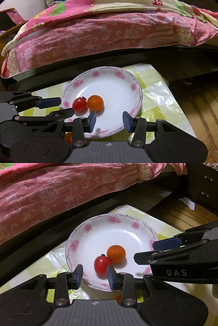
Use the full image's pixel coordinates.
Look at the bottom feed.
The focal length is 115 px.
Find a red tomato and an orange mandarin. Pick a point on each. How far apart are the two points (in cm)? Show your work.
Red tomato: pixel (101, 267), depth ≈ 18.6 cm
Orange mandarin: pixel (116, 254), depth ≈ 19.8 cm
Difference across the image ≈ 3.3 cm
Depth difference = 19.8 - 18.6 = 1.2 cm
Straight-line distance = √(difference across the image² + depth difference²) = √(3.3² + 1.2²) = 3.5 cm
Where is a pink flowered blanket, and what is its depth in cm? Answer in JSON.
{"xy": [48, 184], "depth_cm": 20.1}
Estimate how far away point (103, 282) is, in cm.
18.4
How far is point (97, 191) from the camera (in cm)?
27.7
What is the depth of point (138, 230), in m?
0.246
